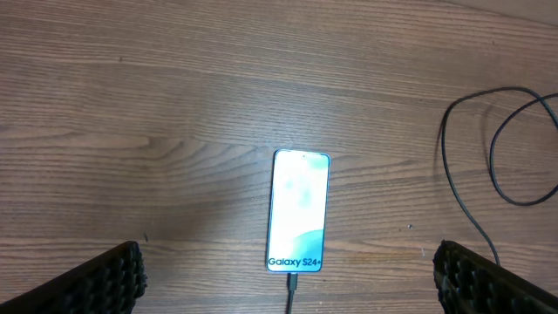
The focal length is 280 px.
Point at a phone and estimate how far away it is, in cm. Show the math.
Position in the image: (299, 209)
Endpoints: (293, 272), (302, 151)
Span in the image = sqrt((302 - 293)**2 + (272 - 151)**2) = 121 px
Actual span ~ 15.8 cm
Distance from the camera = focal length * actual span / span in the image = 280 * 15.8 / 121 = 36.6 cm
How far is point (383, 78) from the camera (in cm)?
41.7
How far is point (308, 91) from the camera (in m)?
0.391
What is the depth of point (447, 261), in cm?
8.5
